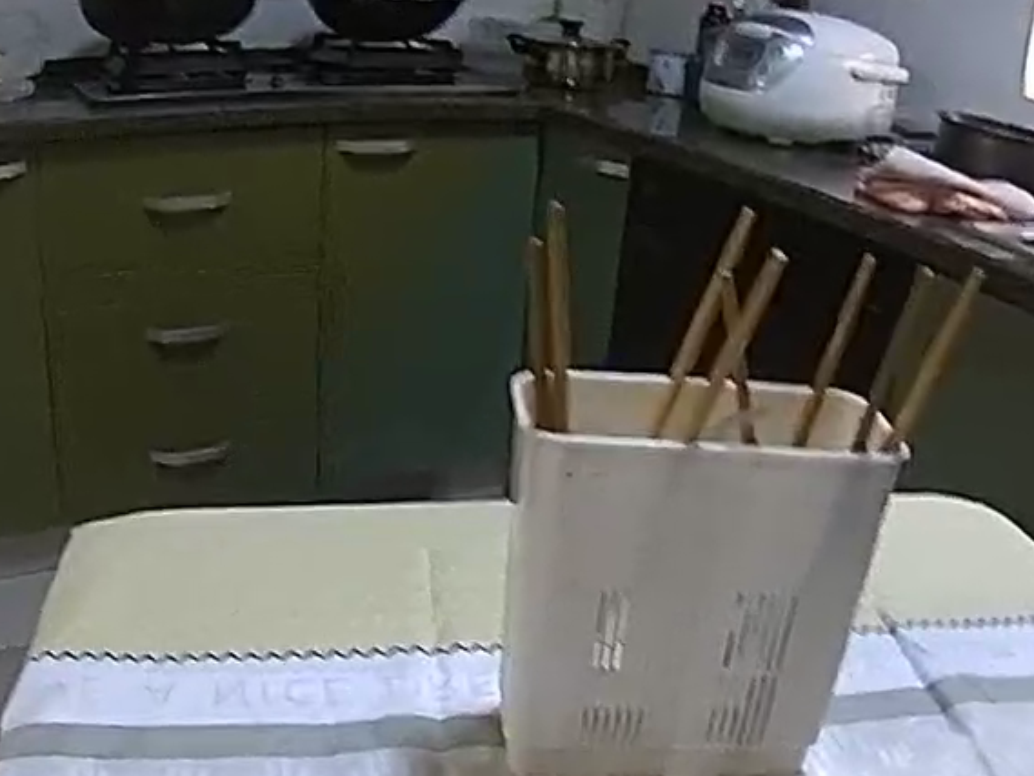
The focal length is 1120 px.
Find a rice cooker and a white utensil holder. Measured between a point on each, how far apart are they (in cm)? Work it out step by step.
Rice cooker: at (785, 75), depth ≈ 156.7 cm
White utensil holder: at (684, 584), depth ≈ 41.4 cm
Difference in the image plane ≈ 80.0 cm
Depth difference = 156.7 - 41.4 = 115.3 cm
Total distance = √(difference in the image plane² + depth difference²) = √(80.0² + 115.3²) = 140.3 cm
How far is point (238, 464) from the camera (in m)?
1.952
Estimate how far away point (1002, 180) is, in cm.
129.3
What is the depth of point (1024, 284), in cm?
107.7
